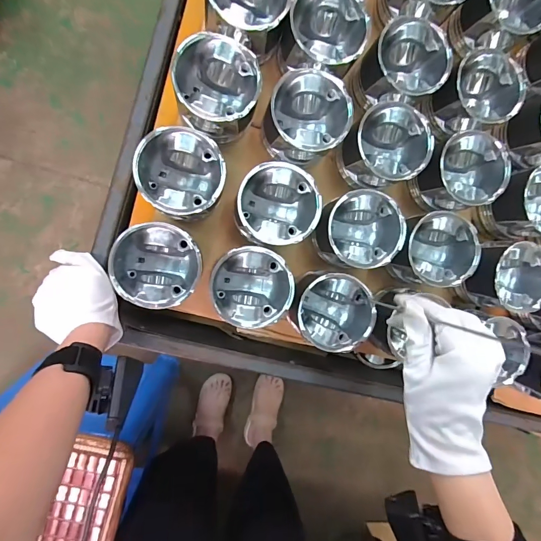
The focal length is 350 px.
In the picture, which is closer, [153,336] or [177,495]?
[153,336]

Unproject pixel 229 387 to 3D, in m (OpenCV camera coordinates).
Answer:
(-0.129, 0.369, 1.115)

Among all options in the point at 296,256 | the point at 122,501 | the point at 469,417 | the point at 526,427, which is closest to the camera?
the point at 469,417

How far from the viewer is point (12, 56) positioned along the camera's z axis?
3.209 feet

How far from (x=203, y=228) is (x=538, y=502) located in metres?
1.646

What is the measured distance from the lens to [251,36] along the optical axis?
1.284ft

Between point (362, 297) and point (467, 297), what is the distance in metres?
0.178

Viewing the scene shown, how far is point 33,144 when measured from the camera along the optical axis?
100.8 cm

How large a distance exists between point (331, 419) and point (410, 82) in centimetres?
107.1

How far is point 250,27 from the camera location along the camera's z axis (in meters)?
0.383

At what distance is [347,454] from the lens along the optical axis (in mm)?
1177

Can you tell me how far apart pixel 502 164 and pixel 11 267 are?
3.990 feet

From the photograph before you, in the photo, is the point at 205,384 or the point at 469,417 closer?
the point at 469,417

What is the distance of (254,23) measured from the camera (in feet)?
1.270

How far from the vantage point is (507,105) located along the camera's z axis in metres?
0.455

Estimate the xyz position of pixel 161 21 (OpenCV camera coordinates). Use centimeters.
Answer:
(-13.4, -30.5, 43.3)

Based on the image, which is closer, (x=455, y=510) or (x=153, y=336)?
(x=455, y=510)

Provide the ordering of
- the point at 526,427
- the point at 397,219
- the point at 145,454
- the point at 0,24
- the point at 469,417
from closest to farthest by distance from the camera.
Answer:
the point at 469,417, the point at 397,219, the point at 526,427, the point at 145,454, the point at 0,24

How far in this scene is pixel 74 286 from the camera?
40.7 centimetres

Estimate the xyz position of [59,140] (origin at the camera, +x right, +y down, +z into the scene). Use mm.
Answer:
(-612, -377, 1024)

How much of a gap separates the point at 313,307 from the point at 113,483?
0.521 meters

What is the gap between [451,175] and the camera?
1.581 feet

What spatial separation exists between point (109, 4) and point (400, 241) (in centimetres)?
112.3
